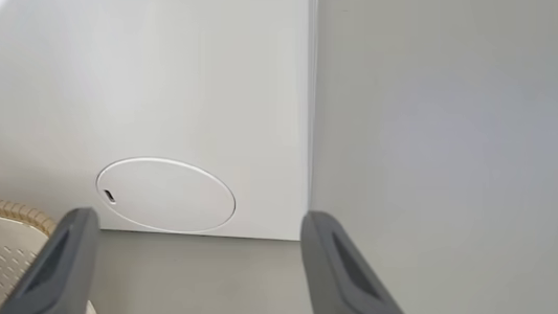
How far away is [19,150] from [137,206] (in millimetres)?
102

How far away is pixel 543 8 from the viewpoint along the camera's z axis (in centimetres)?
58.0

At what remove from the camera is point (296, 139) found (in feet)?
1.05

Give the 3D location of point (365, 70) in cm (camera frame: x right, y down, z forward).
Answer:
(8.7, -9.0, 54.6)

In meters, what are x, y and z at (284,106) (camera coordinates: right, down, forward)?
(0.003, -0.030, 0.296)

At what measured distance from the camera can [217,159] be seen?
34.0 cm

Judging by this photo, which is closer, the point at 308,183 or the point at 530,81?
the point at 308,183

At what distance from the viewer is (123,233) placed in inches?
17.78

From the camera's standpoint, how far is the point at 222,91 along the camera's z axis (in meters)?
0.29

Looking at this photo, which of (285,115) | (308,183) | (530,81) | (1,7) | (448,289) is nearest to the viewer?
(1,7)

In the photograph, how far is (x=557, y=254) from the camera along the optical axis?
42.8 centimetres

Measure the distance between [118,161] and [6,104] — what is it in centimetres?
8.4

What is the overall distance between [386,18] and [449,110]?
0.14 metres

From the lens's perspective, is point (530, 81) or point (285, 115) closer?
point (285, 115)

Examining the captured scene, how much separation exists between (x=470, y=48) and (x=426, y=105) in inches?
3.45

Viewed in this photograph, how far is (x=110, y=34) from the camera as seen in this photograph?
25.3 centimetres

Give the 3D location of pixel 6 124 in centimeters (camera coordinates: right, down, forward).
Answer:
(-18.0, -2.2, 31.9)

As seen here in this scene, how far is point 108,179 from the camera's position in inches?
14.46

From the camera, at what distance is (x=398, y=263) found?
16.84 inches

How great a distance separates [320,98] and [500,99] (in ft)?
0.53

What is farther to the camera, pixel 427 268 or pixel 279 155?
pixel 427 268

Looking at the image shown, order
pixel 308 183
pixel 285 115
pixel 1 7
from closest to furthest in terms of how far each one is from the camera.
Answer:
1. pixel 1 7
2. pixel 285 115
3. pixel 308 183

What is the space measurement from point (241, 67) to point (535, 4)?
0.44 metres
